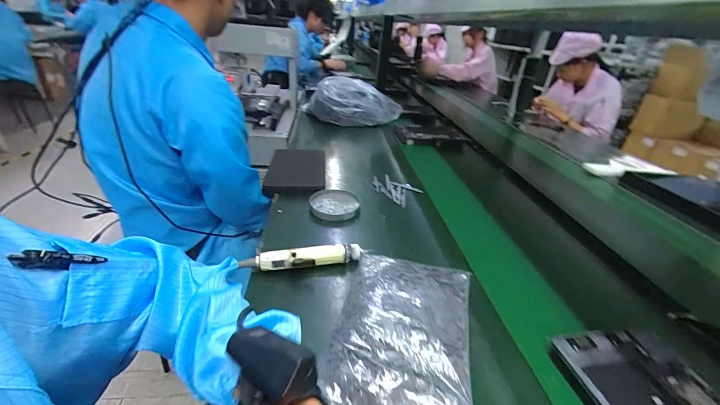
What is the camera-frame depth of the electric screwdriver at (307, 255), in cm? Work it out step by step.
Opposite edges: (238, 265), (362, 251)
Actual size across the line of sight ~ 21.8 cm
Apparent size = sqrt((362 - 238)**2 + (265 - 251)**2) = 125 px
Focal length ~ 310 px
Distance = focal length * actual size / apparent size = 310 * 21.8 / 125 = 54.1 cm
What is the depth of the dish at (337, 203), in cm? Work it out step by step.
Opposite edges: (308, 205), (360, 205)
Actual size across the line of sight ~ 12.1 cm
Apparent size = 360 - 308 = 52 px
Distance = focal length * actual size / apparent size = 310 * 12.1 / 52 = 72.1 cm
